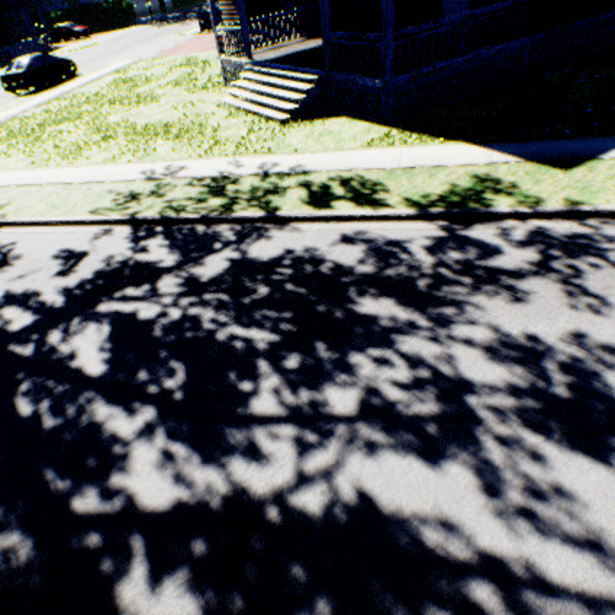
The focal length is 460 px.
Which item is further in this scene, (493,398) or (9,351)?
(9,351)

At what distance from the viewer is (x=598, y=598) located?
340 cm

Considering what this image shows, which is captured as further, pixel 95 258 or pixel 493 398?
pixel 95 258

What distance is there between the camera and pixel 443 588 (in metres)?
3.51

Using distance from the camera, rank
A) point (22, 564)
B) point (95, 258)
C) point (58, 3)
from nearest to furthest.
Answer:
point (22, 564) → point (95, 258) → point (58, 3)

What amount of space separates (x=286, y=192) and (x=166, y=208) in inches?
101

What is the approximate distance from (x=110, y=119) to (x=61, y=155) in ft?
13.5

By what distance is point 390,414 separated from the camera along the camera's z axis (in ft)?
16.0

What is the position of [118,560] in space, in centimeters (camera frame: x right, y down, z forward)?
(-164, 219, 382)

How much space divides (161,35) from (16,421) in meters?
44.8

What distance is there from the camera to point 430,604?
343 centimetres

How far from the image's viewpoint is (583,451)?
4348mm

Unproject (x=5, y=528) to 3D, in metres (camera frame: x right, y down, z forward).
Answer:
(-2.88, 2.10, 4.11)

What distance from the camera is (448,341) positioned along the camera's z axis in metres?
5.68

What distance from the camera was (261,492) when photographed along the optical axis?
4.25 meters

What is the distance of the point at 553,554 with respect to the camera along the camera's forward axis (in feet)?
12.0

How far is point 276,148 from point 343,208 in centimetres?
446

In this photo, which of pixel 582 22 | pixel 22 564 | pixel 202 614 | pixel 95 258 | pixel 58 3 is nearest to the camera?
pixel 202 614

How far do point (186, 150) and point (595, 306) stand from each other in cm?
1076

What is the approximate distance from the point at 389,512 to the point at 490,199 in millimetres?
6103

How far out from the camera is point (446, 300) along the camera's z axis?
6.33 meters

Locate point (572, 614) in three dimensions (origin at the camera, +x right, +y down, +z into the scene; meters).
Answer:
(1.83, 2.14, 3.33)

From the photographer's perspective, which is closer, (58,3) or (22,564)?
(22,564)
